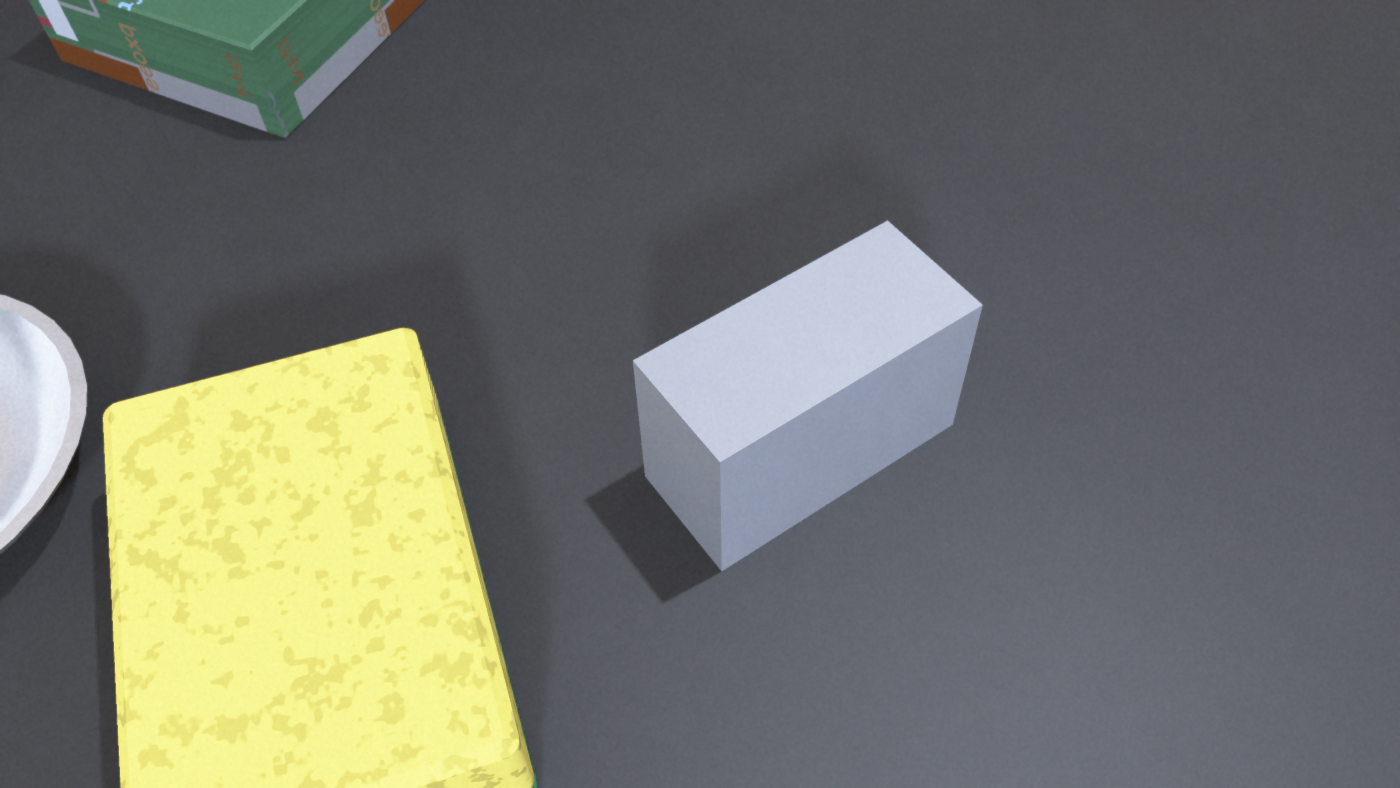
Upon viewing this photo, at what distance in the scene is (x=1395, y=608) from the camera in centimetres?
21.3

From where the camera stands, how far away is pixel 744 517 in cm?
21.1

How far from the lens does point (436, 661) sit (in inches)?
7.18

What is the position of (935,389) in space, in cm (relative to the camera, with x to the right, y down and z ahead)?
(4.3, -0.1, 22.3)

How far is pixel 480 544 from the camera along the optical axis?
225 mm

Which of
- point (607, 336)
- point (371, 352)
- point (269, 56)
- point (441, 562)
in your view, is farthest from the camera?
point (269, 56)

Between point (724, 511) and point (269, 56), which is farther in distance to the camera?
point (269, 56)

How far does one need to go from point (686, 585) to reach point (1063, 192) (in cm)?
13.2

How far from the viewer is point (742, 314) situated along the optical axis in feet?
0.690

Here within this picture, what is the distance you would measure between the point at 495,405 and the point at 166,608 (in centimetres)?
7.6

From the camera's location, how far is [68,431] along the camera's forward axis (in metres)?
0.224

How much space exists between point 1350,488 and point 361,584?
0.593 feet

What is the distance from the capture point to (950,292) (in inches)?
8.35

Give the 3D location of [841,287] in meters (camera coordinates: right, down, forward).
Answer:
(0.025, -0.019, 0.213)

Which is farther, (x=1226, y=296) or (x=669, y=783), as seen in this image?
(x=1226, y=296)

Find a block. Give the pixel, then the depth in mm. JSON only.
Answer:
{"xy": [803, 390], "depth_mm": 200}

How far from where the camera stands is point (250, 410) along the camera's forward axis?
0.694ft

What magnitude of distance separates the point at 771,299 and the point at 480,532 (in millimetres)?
70
